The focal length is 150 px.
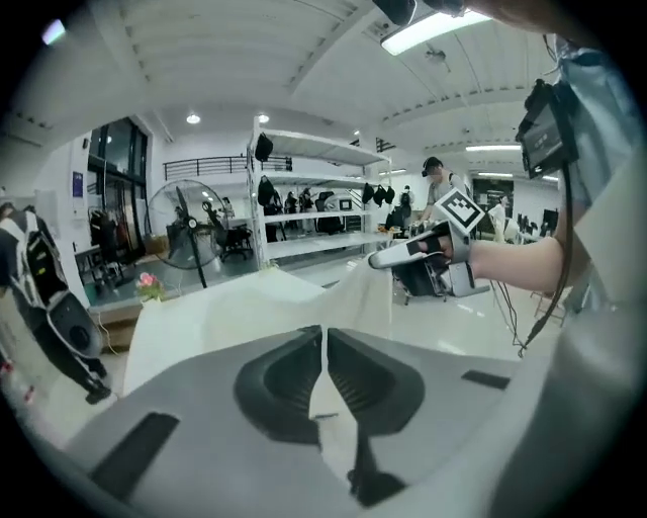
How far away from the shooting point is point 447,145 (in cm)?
275.0

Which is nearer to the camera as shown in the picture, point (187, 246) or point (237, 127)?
point (187, 246)

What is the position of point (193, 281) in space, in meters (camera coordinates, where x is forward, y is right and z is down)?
(1.679, -1.739, 0.360)

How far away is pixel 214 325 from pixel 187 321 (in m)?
0.12

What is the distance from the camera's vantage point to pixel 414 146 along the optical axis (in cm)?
317.4

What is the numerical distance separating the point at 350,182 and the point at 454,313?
2003 millimetres

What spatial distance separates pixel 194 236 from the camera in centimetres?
115.5

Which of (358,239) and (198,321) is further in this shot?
(358,239)

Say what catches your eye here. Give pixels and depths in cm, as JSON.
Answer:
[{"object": "towel", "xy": [264, 309], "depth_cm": 48.6}]

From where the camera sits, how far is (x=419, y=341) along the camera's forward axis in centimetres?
111.4

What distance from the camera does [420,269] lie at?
22.1cm

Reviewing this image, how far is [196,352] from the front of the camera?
11.07 inches

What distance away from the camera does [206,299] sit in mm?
523

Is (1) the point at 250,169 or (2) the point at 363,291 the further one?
(1) the point at 250,169

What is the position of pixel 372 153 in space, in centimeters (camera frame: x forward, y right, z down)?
(182.8, 68.4, -140.8)

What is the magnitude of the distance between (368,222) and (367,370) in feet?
9.40

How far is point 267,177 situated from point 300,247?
2.760 ft

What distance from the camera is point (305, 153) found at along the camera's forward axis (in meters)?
1.84
